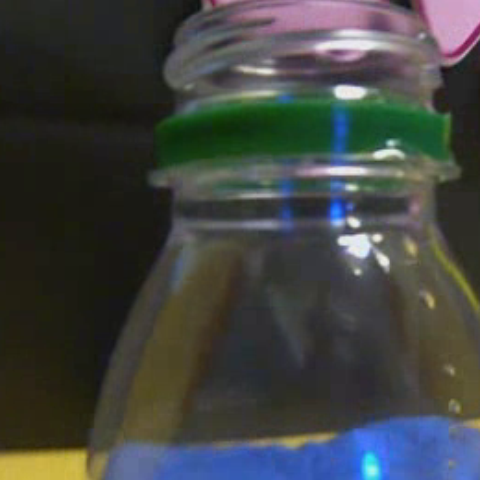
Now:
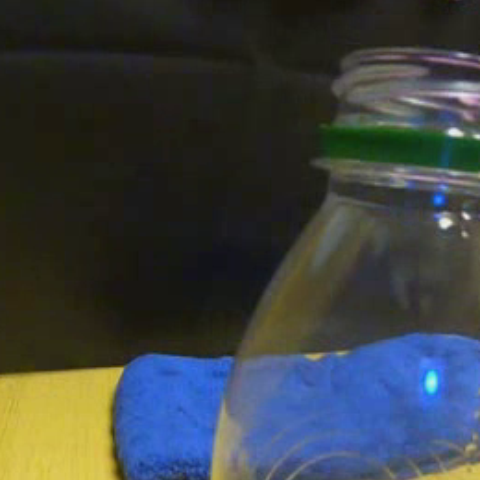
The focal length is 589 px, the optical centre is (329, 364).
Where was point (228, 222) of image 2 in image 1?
hidden
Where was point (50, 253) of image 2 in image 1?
[22, 331]
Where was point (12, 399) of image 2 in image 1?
out of view
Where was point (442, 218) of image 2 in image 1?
moved
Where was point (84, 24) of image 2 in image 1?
[59, 88]
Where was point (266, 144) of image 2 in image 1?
hidden
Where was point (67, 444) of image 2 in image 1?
out of view
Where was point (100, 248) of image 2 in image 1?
[73, 327]
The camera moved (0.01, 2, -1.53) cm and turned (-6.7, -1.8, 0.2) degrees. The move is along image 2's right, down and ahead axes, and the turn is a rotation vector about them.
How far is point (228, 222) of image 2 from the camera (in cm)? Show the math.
Match in image 1: hidden, so can't triangulate
Depth by eye ≈ 37.8 cm
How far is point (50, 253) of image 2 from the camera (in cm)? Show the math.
Match in image 1: (22, 331)
Lens distortion: too large to triangulate
Depth by eye ≈ 34.5 cm
